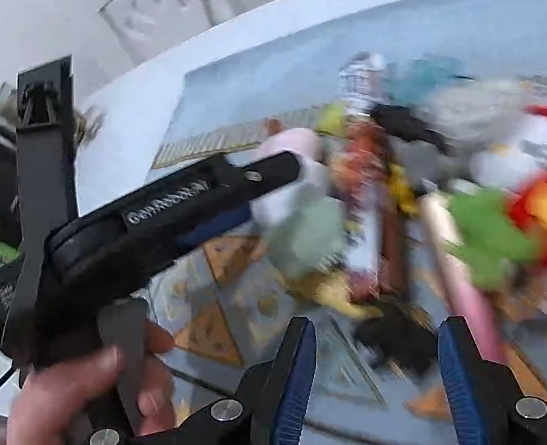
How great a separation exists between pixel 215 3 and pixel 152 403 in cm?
60.3

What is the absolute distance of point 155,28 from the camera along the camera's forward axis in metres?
0.708

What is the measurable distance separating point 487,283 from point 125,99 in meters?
0.631

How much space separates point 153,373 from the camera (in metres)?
0.185

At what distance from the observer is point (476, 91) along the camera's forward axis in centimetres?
17.0

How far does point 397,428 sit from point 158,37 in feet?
2.504

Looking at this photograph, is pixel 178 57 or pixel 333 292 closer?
pixel 333 292

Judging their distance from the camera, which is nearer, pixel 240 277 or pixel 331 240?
pixel 331 240

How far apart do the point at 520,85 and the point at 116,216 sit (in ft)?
0.594

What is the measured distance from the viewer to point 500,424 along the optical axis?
66 mm

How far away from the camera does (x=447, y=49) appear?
25.4cm

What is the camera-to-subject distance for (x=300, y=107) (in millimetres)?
325

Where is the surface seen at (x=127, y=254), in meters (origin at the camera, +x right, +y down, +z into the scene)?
(-0.058, 0.012, 0.156)

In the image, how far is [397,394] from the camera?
0.191 meters

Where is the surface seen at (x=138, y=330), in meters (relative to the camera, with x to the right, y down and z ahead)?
(-0.065, 0.049, 0.184)

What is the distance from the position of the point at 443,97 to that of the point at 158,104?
1.395 ft

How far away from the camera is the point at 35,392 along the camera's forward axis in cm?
14.7

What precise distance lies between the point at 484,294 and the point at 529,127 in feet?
0.248

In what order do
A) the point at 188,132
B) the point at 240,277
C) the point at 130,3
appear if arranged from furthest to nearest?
the point at 130,3 > the point at 188,132 > the point at 240,277

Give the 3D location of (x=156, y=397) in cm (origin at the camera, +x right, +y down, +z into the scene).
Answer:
(-5.9, 8.0, 18.0)

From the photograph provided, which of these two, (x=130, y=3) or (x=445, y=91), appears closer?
(x=445, y=91)

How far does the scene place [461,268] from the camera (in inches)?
5.93

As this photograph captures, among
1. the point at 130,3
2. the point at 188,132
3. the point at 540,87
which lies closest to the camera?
the point at 540,87
